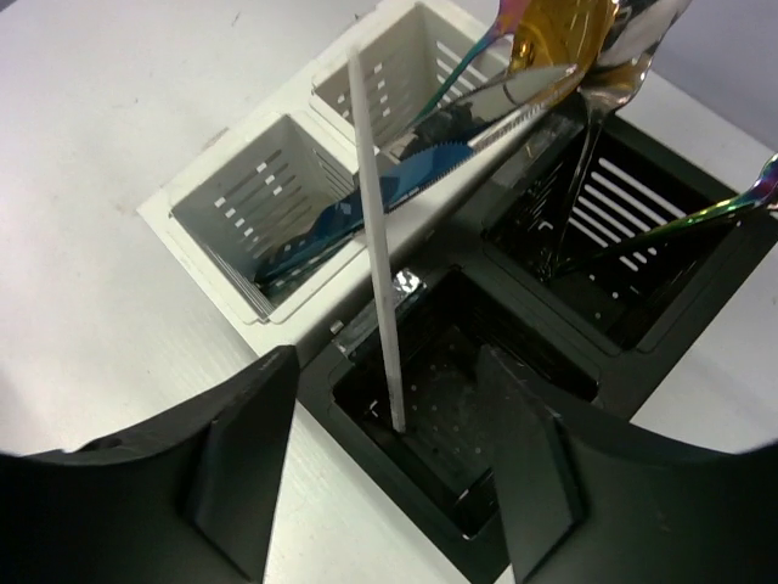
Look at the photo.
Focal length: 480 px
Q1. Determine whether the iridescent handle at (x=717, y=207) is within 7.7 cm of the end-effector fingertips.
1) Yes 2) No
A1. 2)

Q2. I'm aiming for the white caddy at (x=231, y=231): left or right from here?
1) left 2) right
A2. 1)

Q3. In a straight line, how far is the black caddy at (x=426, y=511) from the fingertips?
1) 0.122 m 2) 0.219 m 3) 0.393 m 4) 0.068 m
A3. 4)

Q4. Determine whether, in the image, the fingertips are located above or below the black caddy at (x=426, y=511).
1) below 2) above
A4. 2)

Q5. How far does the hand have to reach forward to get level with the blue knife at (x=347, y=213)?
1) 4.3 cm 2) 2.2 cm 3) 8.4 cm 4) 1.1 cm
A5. 3)

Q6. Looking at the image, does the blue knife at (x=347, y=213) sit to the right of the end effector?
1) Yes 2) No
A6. 2)

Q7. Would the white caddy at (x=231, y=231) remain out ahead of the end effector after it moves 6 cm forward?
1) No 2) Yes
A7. 2)

